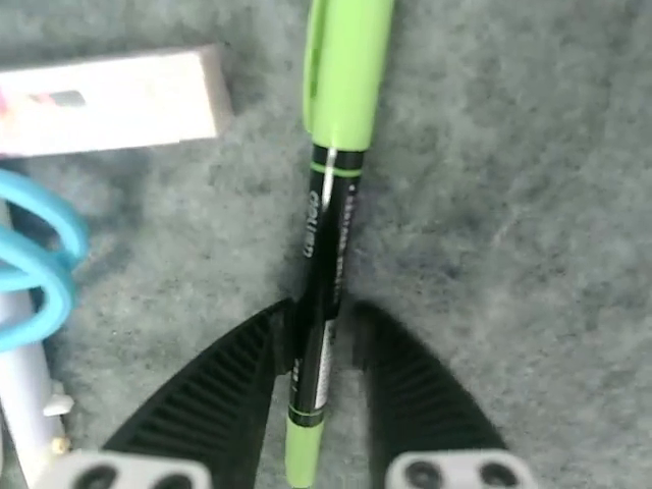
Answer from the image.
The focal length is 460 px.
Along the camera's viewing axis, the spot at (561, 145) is 99 millimeters out.
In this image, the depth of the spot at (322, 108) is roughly 86 millimeters.
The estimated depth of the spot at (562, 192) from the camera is 104 millimeters.
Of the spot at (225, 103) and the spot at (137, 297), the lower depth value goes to the spot at (225, 103).
